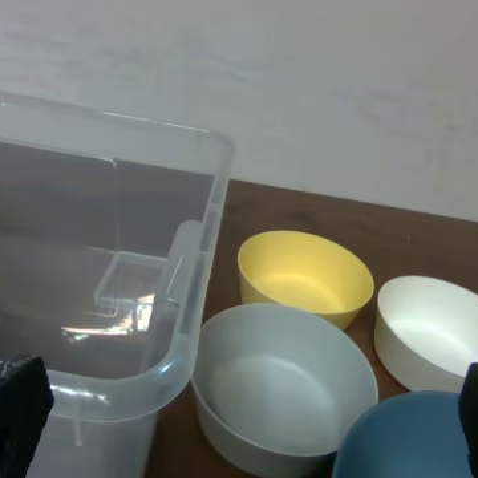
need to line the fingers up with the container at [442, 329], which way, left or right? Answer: right
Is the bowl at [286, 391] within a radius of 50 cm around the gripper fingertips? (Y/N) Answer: Y
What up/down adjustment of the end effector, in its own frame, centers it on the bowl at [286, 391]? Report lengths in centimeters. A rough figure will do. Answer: down by 15 cm
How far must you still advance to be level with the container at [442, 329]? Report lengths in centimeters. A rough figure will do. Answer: 25 cm
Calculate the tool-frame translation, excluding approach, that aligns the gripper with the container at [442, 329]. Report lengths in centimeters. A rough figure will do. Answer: right by 17 cm / down by 16 cm
